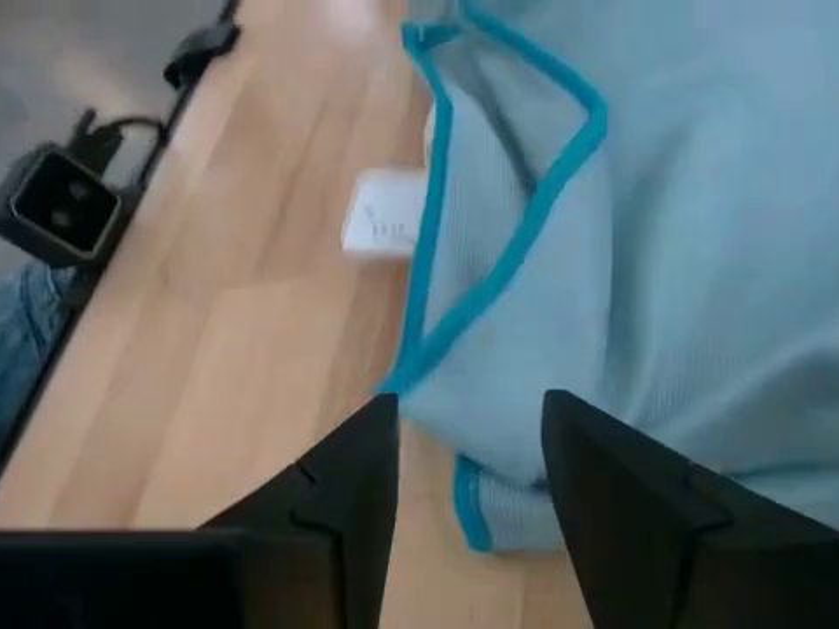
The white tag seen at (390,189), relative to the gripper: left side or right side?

Left

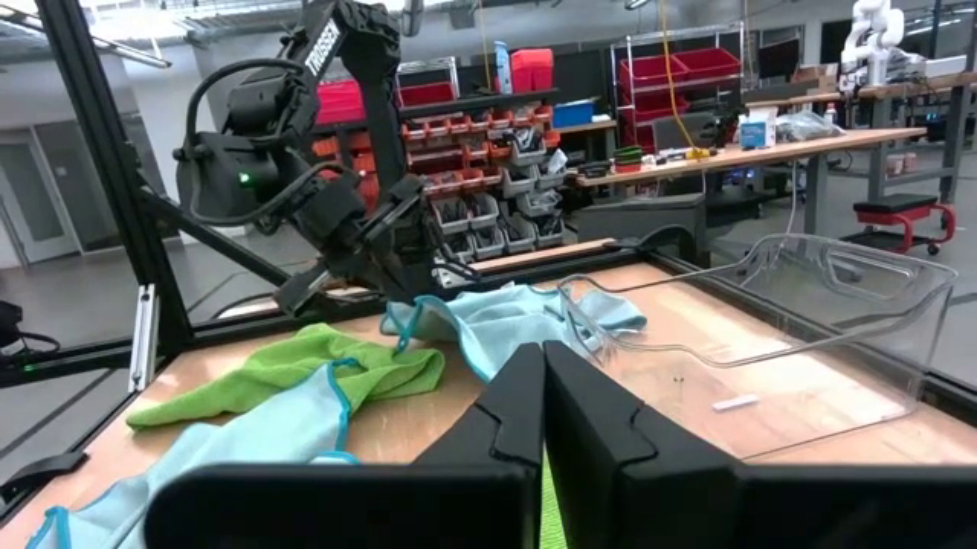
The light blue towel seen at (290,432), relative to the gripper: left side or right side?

Left

